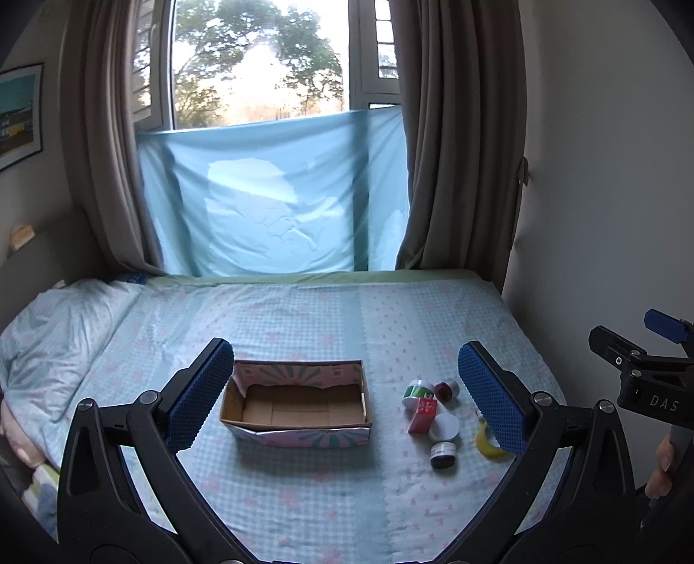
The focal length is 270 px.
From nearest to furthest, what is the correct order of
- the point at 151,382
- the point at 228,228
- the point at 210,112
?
the point at 151,382 < the point at 210,112 < the point at 228,228

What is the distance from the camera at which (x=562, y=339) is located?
663 mm

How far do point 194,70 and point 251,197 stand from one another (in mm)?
714

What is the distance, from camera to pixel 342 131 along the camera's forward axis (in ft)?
3.19

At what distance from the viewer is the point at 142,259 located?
1.09 m

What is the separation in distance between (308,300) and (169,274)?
2.757 feet

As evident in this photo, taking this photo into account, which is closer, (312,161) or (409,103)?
(409,103)

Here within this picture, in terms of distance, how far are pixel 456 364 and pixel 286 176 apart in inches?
37.85

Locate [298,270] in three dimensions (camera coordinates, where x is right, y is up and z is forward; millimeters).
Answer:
(-237, -8, 1300)

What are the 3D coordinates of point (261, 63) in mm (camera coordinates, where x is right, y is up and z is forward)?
(-355, 852, 834)

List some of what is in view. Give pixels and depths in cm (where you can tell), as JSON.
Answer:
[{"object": "open cardboard box", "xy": [299, 405], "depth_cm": 61.7}, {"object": "pillow", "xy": [57, 329]}]

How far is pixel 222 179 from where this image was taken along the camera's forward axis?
3.499 ft

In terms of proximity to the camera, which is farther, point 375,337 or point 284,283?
point 284,283

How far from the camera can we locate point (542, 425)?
5.3cm

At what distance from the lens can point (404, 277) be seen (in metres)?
1.13

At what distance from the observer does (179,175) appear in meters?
1.06

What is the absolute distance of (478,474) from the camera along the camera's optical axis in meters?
0.44

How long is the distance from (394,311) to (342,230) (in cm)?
44.2
